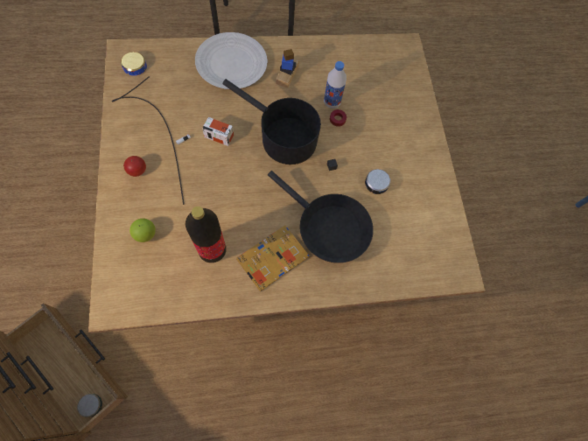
Along the camera's viewing axis, the can seen at x=134, y=64 is 166 centimetres out.
Going straight from point x=257, y=52 to the pot seen at x=286, y=127 covers 35 centimetres.
Seen from the camera, the pot seen at x=286, y=127 lies at a depth of 163 centimetres.
Of point x=87, y=100 and point x=257, y=52, the camera is farther from point x=87, y=100.
The Euclidean distance from the can seen at x=134, y=64 to point x=369, y=43 measures 90 centimetres.
Relative to the camera, point x=369, y=43 sits at a depth of 180 centimetres.
